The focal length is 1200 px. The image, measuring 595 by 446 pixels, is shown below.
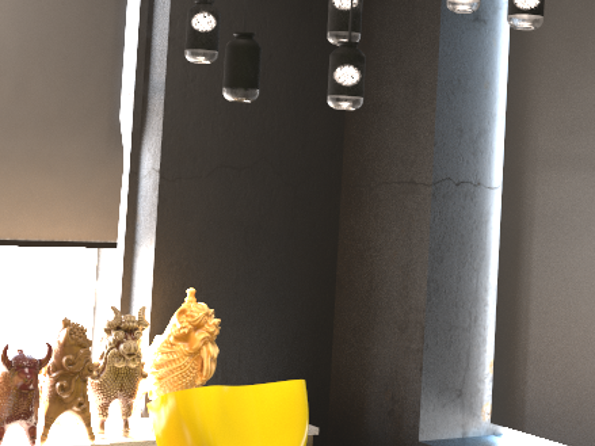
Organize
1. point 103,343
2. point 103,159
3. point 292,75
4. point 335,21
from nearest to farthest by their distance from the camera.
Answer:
point 335,21 → point 103,343 → point 103,159 → point 292,75

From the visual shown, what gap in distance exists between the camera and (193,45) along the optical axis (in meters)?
4.28

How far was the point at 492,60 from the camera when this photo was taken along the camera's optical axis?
6.01 metres

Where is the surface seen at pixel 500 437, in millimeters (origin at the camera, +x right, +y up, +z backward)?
(980, -1032, -6126)

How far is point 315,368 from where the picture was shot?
6351 mm

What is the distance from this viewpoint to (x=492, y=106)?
19.8 ft

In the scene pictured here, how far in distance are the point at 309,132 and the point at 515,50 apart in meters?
1.10

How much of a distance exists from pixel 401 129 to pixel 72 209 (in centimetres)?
167

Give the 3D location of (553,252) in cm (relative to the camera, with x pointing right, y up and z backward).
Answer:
(119, -13, -579)

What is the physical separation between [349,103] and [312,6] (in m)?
28.2

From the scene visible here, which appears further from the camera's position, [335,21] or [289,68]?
[289,68]

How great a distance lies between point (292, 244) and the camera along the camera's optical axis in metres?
6.21

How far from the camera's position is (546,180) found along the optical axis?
229 inches

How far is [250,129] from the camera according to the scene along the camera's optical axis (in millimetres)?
6000

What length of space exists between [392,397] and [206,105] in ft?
5.54

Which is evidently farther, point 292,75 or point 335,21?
point 292,75

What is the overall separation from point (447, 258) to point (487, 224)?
0.99 ft

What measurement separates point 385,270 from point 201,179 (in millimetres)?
1029

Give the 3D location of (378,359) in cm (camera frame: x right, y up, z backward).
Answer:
(39, -67, -611)

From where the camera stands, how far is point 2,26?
213 inches

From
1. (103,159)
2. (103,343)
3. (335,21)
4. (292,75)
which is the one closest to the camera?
(335,21)

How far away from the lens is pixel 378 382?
6.11m
